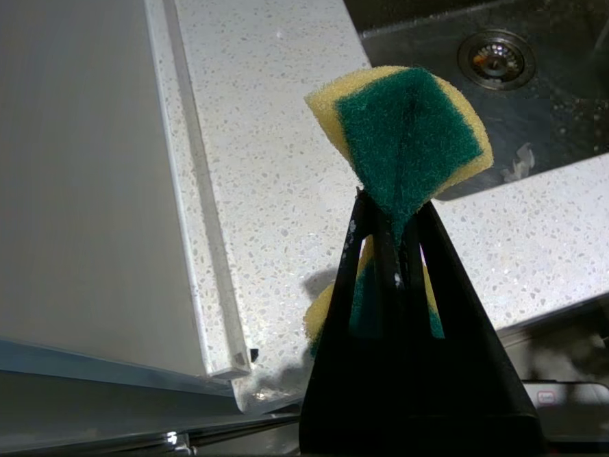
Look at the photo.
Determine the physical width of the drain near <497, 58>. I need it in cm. Probably around 11.2 cm.
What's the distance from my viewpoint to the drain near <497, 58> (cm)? That's 65.4 cm.
